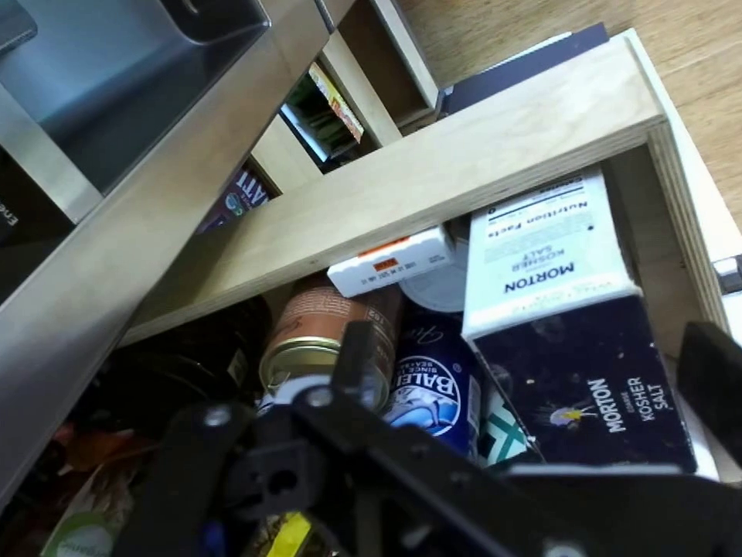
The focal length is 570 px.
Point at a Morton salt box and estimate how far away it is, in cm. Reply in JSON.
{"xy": [583, 370], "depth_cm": 23.9}
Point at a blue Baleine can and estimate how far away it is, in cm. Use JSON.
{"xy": [429, 379], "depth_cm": 36.2}
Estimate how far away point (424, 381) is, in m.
0.361
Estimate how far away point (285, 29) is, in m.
0.533
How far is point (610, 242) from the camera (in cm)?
23.3
